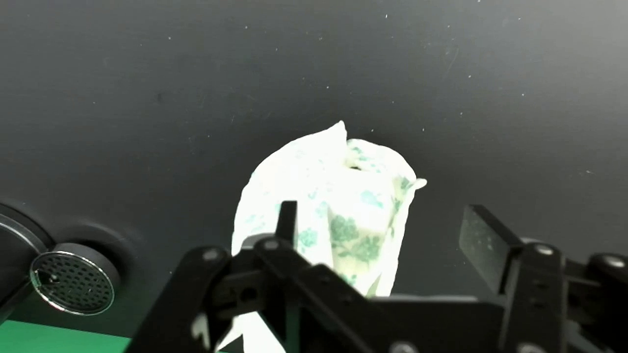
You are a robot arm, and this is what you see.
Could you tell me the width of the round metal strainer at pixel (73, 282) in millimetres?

91 mm

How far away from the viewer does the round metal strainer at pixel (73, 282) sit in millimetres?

397 mm

